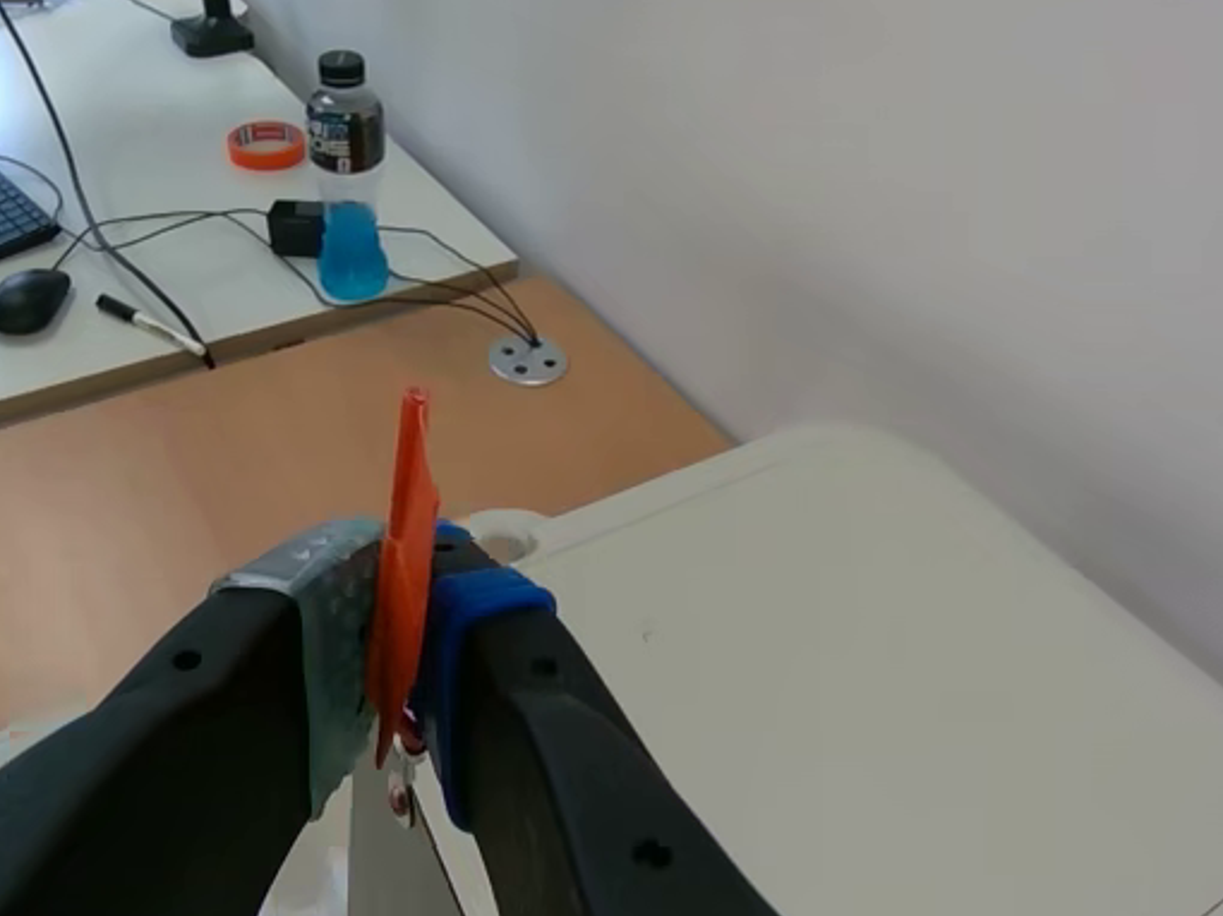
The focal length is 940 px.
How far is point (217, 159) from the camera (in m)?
1.131
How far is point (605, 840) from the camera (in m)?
0.067
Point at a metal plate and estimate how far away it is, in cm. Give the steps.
Pixel: (526, 365)
Edges: (490, 360), (567, 360)
Size in the image = 567 - 490 = 77 px
Actual size ≈ 7.4 cm
Distance from the camera = focal length × actual size / size in the image = 940 × 7.4 / 77 = 90.3 cm
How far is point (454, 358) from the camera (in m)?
0.901
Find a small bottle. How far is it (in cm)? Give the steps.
Pixel: (344, 113)
Edges: (345, 51), (349, 300)
Size in the image = √((349 - 345)² + (300 - 51)²) = 249 px
Actual size ≈ 22.9 cm
Distance from the camera = focal length × actual size / size in the image = 940 × 22.9 / 249 = 86.4 cm
